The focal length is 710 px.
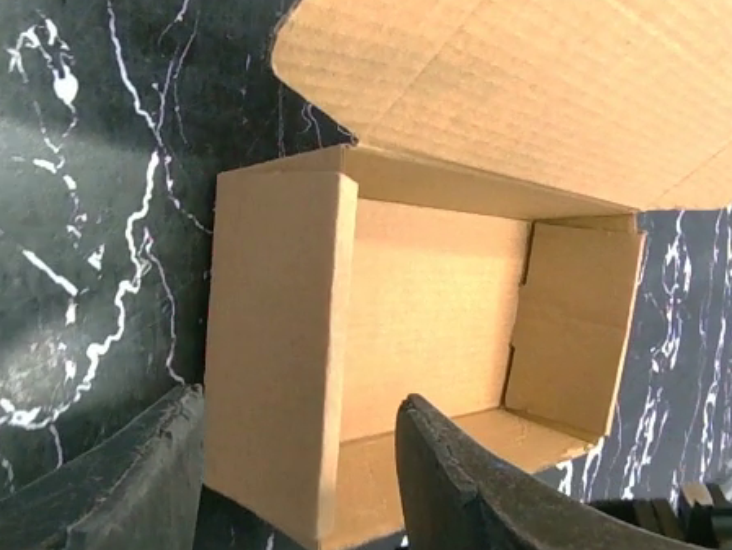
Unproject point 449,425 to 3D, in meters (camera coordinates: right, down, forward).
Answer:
(0.014, 0.026, 0.121)

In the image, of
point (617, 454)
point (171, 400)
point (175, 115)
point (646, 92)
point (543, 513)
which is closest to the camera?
point (543, 513)

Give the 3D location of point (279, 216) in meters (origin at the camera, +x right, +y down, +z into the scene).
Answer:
(-0.022, -0.015, 0.181)

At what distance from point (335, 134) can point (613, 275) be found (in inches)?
5.57

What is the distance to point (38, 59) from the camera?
6.27 inches

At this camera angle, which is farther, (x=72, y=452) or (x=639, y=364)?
(x=639, y=364)

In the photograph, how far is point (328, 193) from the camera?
170 mm

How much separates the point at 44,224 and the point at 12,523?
107 millimetres

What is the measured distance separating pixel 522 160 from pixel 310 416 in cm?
9.8

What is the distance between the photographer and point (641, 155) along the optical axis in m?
0.25

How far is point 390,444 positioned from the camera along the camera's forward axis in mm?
261

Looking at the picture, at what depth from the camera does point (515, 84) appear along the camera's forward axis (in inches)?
7.10

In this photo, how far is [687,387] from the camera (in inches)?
21.37

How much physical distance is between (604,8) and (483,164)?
0.160 ft

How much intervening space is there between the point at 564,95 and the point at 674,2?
0.107ft

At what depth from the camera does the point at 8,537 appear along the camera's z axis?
67mm

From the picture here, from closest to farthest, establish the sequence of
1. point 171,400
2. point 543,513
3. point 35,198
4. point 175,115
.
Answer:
point 543,513, point 171,400, point 35,198, point 175,115

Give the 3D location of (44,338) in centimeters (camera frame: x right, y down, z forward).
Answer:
(-7.9, 1.6, 16.8)

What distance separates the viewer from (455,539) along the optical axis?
0.09 m

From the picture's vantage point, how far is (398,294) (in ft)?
0.88

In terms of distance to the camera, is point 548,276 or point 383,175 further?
point 548,276

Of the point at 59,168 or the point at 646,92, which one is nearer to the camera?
the point at 59,168

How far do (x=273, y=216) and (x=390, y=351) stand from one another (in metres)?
0.10
